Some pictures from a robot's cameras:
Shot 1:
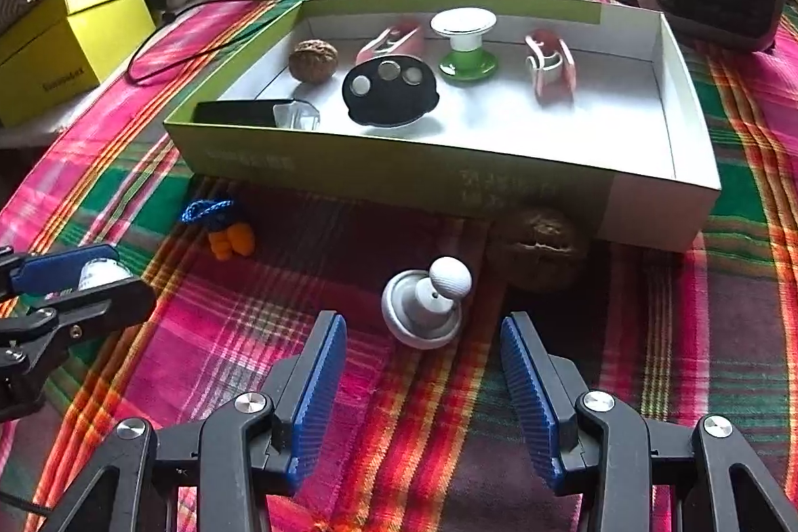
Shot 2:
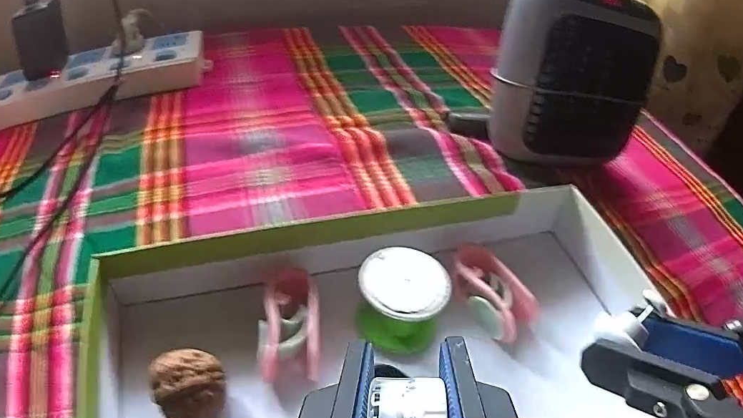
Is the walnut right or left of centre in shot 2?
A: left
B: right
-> A
